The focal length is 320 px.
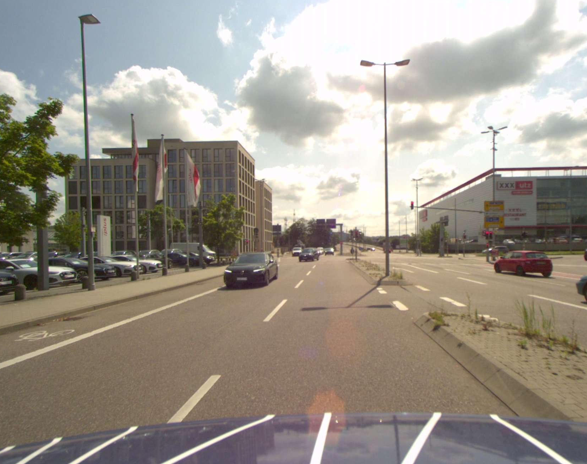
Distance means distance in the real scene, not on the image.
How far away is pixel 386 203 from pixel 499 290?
6015 mm

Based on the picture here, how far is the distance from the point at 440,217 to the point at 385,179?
45.7 meters

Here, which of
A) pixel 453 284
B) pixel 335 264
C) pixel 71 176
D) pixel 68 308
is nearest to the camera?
pixel 68 308

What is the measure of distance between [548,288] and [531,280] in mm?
3508

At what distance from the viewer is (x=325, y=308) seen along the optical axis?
8.95 meters

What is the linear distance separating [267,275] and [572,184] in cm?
4969

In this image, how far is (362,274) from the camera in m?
17.4

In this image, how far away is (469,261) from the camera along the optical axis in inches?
1206

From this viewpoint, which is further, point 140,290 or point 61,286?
point 61,286

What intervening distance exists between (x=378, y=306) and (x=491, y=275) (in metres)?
12.7

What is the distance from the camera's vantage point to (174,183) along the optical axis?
7966cm

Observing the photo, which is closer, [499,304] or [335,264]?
[499,304]

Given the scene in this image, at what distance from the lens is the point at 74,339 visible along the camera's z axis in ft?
23.1

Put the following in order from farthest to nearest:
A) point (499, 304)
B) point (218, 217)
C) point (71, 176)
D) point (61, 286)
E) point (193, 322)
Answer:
point (218, 217) → point (61, 286) → point (71, 176) → point (499, 304) → point (193, 322)

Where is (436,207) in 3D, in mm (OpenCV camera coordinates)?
(15094, -2507, 32519)

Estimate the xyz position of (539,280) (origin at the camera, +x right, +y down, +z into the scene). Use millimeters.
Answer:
(12758, 2479, 15265)

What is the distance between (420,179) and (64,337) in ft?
199

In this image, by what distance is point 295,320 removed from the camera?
24.8 feet

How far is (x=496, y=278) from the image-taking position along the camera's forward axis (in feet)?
53.4

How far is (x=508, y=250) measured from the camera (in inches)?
1871

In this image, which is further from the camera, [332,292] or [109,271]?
[109,271]

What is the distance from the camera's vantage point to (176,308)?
10171 mm

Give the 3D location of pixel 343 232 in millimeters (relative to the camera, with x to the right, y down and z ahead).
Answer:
(9688, 45, 58842)
